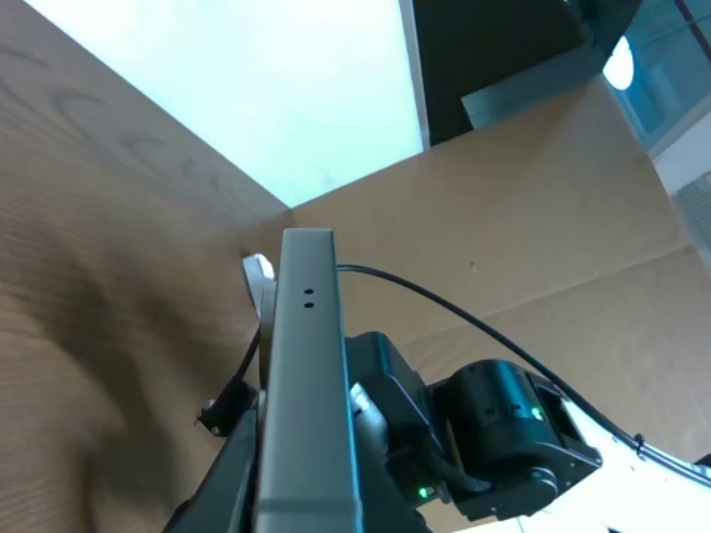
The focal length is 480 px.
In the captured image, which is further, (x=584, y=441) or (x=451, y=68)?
(x=451, y=68)

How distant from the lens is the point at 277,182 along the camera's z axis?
40.81 inches

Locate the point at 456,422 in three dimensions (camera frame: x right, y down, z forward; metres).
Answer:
(0.058, 0.090, 0.284)

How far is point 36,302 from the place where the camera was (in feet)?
1.076

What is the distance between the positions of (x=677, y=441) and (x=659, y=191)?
1.552ft

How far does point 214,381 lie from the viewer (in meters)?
0.544

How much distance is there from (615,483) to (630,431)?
0.749 m

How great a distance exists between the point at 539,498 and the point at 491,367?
73 mm

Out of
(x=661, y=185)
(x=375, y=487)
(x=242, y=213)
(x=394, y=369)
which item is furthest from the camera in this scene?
(x=661, y=185)

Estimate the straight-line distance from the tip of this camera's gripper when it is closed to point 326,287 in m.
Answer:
0.032

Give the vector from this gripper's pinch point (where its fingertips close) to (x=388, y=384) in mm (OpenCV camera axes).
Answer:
(26, 27, 155)

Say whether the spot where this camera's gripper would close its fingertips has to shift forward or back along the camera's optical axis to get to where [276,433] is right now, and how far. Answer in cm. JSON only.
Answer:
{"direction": "back", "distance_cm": 2.0}

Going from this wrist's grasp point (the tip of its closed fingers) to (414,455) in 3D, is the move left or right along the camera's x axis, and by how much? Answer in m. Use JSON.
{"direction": "right", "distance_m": 0.041}

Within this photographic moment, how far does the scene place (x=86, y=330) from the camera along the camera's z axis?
14.51 inches

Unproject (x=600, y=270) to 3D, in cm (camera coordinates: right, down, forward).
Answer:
(48.3, 0.7, 99.6)

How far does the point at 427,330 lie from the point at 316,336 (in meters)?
0.982

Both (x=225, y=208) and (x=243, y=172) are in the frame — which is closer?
(x=225, y=208)

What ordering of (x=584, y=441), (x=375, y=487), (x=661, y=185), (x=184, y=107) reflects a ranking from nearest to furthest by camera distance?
(x=375, y=487)
(x=584, y=441)
(x=184, y=107)
(x=661, y=185)

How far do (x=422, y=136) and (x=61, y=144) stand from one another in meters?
0.792

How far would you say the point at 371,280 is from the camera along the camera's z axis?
110.9cm

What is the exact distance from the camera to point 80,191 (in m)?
0.423

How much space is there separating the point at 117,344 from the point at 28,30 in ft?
1.026

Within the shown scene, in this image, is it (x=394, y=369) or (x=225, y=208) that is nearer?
(x=394, y=369)

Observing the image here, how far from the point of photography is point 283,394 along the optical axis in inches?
3.18

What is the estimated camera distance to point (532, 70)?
111.6 cm

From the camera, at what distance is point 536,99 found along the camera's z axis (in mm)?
1099

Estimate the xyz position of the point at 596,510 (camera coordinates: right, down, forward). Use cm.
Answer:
(14.2, 14.5, 29.6)
